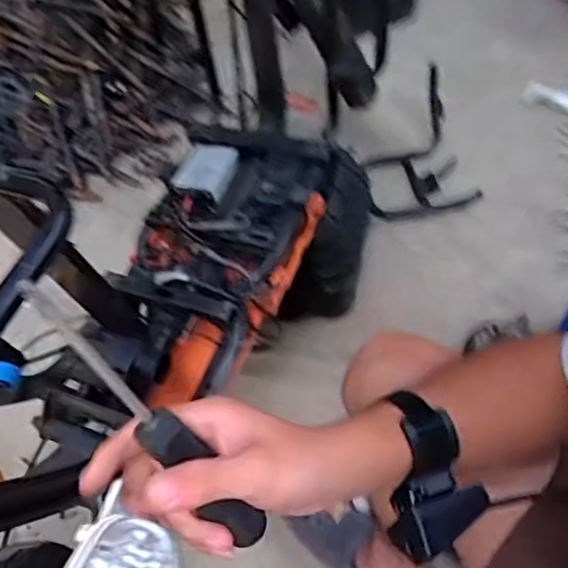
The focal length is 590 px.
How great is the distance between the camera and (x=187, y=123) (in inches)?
55.18

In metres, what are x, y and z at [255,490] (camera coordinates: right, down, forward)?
(-0.015, 0.107, 0.309)

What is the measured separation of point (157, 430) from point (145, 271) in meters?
0.52

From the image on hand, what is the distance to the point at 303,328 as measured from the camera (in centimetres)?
103.5

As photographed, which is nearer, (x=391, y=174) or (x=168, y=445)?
(x=168, y=445)

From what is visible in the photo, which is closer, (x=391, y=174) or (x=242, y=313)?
(x=242, y=313)

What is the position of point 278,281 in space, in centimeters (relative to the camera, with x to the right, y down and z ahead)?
(-0.8, -0.3, 80.1)

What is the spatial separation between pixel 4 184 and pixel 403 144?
3.332 ft

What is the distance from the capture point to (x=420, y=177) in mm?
1263

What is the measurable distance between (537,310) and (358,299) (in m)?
0.30

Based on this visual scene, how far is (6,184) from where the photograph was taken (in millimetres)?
423

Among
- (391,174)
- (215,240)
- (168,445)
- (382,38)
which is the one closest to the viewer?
(168,445)

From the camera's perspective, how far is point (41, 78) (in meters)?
1.35

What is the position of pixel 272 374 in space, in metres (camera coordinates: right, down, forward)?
(-0.019, 0.153, 1.003)

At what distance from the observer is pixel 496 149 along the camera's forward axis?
131.5 cm

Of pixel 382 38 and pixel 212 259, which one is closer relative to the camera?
pixel 212 259

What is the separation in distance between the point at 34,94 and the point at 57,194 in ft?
3.54

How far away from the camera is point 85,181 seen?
1.27 meters

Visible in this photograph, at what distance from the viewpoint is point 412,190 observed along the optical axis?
4.017ft

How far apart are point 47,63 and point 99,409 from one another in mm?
1010

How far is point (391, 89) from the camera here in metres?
1.32

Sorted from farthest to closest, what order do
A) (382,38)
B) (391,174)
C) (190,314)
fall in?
(382,38), (391,174), (190,314)

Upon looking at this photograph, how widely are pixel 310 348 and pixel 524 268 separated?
39.7 centimetres
